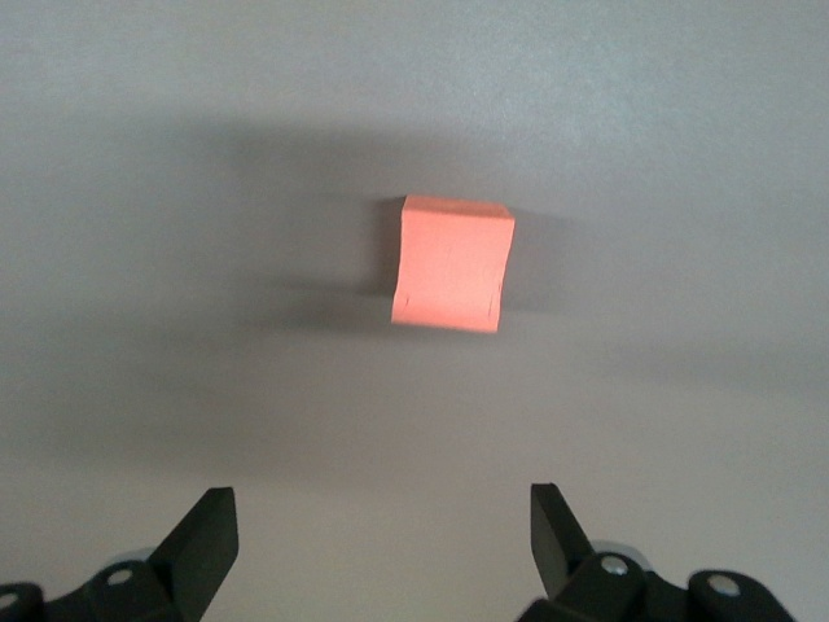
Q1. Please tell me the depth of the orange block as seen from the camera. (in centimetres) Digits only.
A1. 27.6

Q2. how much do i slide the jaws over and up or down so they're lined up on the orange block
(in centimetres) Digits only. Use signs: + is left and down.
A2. -3.3, -8.6

